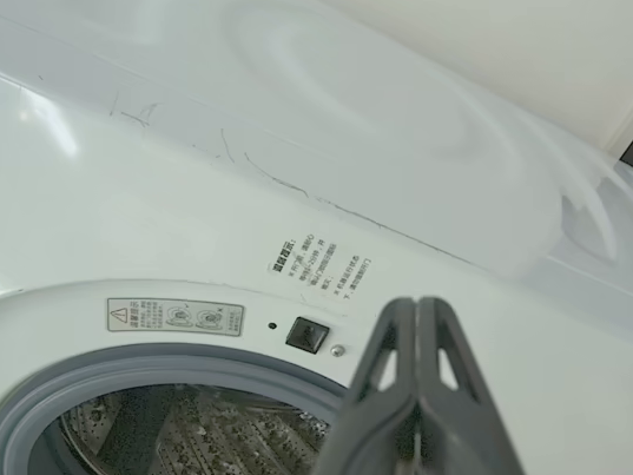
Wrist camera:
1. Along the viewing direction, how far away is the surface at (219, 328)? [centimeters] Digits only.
37.6
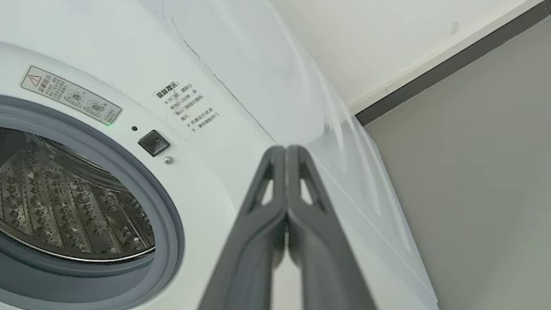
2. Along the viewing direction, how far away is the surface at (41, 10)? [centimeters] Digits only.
26.6
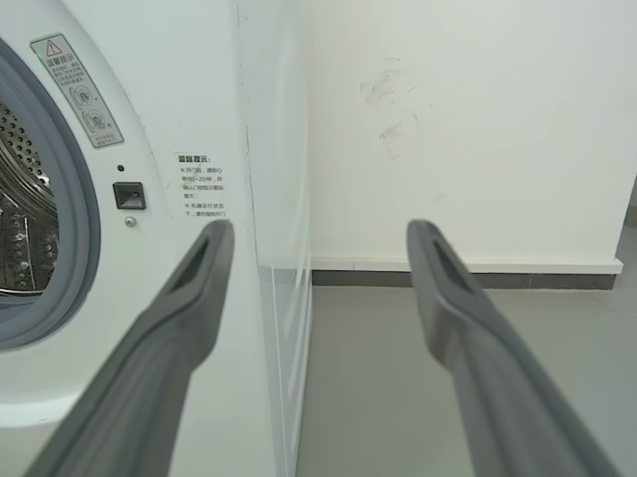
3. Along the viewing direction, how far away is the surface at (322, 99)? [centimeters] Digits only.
87.8
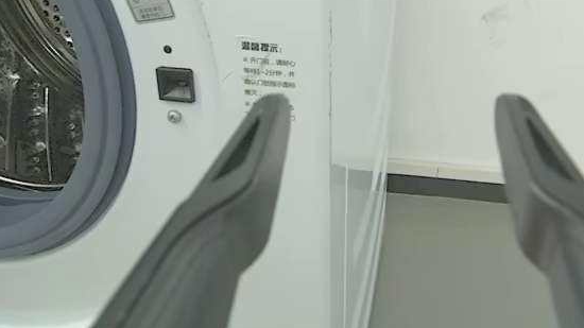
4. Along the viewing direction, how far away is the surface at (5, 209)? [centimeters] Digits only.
49.9
